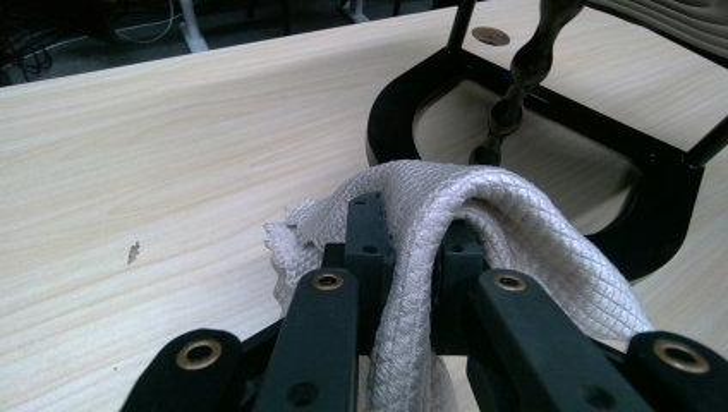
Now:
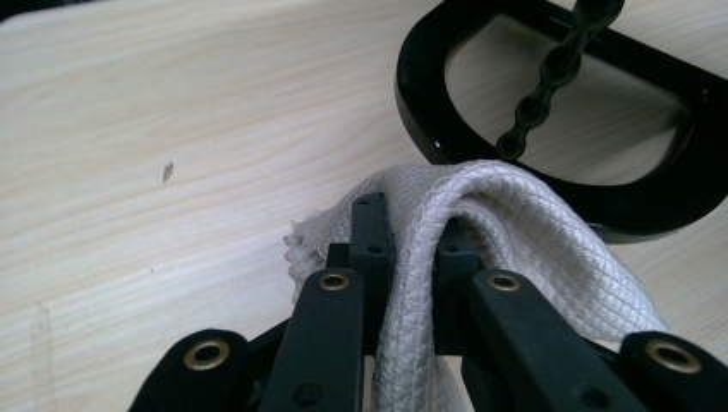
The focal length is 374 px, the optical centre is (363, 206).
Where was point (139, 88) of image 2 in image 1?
[101, 163]
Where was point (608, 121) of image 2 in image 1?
[567, 175]
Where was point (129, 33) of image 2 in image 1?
[89, 107]
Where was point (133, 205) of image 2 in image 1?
[93, 292]
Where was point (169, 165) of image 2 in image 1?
[135, 245]
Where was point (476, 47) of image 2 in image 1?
[443, 110]
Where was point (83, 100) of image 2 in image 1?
[35, 179]
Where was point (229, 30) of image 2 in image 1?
[196, 102]
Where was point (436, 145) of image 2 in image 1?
hidden
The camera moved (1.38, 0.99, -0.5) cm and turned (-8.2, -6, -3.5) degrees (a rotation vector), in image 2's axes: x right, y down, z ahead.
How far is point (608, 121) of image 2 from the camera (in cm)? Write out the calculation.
In image 1: (567, 175)
Lens distortion: small
With the camera's turn undone = (567, 175) rotated by (8.2, 6, 3.5) degrees = (630, 131)
Disparity in x = 630 - 608 = 22 px
Pixels from centre = 630 - 363 = 267 px
Depth = (focal length * move right - pixels from centre * move ahead) / disparity = (374 * 1.38 - 267 * (-0.5)) / 22 = (516.12 - (-133.5)) / 22 = 649.62 / 22 = 29.5 cm
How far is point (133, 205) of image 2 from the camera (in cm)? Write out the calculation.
In image 1: (93, 292)
Lens distortion: small
With the camera's turn undone = (93, 292) rotated by (8.2, 6, 3.5) degrees = (150, 219)
Disparity in x = 150 - 133 = 17 px
Pixels from centre = 150 - 363 = -213 px
Depth = (focal length * move right - pixels from centre * move ahead) / disparity = (374 * 1.38 - (-213) * (-0.5)) / 17 = (516.12 - 106.5) / 17 = 409.62 / 17 = 24.1 cm
